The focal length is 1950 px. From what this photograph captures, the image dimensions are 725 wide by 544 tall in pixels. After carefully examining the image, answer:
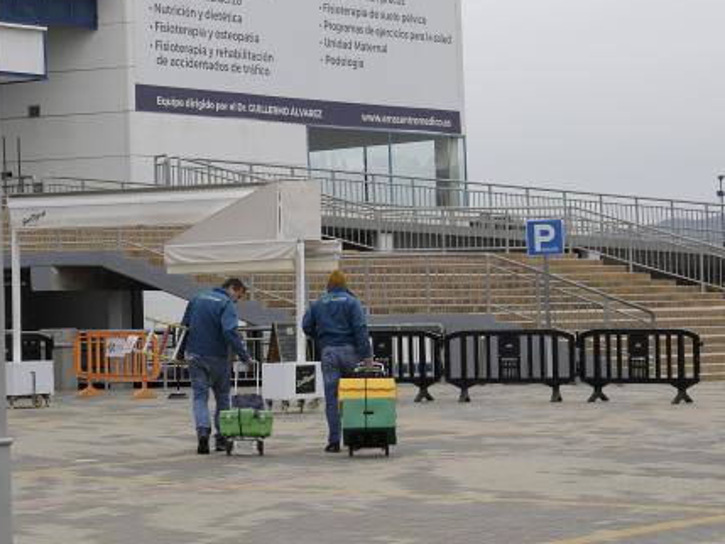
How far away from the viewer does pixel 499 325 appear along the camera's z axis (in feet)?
116

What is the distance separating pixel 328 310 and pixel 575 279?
2080 cm

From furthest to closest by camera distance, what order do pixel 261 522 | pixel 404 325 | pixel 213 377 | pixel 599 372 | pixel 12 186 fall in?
pixel 12 186 > pixel 404 325 > pixel 599 372 > pixel 213 377 > pixel 261 522

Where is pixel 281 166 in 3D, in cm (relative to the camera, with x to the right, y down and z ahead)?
(-208, -271, 5002)

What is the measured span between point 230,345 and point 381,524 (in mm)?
5836

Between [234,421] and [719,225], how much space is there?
29.6 metres

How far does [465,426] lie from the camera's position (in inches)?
909

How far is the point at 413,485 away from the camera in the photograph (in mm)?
16536

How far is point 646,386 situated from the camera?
102 ft

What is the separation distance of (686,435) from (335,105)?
33.7 metres

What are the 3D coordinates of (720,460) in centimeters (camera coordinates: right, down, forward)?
(331, 174, 1832)

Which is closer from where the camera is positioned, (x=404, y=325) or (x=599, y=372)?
(x=599, y=372)

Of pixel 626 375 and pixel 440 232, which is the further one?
pixel 440 232

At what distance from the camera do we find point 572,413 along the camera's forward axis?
2516 centimetres

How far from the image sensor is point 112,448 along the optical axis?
20.6 metres

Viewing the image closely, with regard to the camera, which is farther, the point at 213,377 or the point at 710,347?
the point at 710,347

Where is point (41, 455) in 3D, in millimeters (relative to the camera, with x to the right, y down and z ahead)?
(-3259, 1863, 19775)

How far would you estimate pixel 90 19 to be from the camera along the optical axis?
162 ft

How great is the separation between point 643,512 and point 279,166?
119 feet

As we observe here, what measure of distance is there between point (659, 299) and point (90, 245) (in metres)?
11.5

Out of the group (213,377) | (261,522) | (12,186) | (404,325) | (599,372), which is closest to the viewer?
(261,522)

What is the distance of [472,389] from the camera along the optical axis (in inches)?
1227

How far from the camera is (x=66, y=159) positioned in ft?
164
